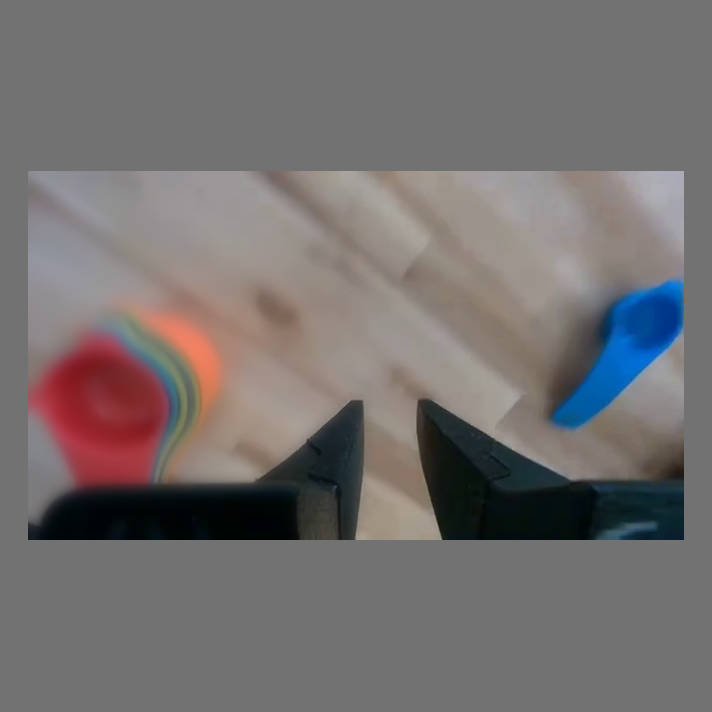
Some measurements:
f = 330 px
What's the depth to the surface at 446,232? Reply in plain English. Somewhere near 23.5 cm.
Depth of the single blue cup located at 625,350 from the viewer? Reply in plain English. Somewhere near 25.6 cm.
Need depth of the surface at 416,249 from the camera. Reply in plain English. 23.6 cm from the camera.
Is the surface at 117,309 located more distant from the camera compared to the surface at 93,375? yep
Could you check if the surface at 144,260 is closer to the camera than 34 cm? yep
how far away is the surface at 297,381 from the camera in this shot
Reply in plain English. Maybe 25.2 cm.
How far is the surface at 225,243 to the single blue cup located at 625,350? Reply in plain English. roughly 30.7 cm
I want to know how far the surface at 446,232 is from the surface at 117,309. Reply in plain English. They're about 23.3 cm apart.
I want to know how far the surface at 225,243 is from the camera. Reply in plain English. Roughly 22.0 cm.
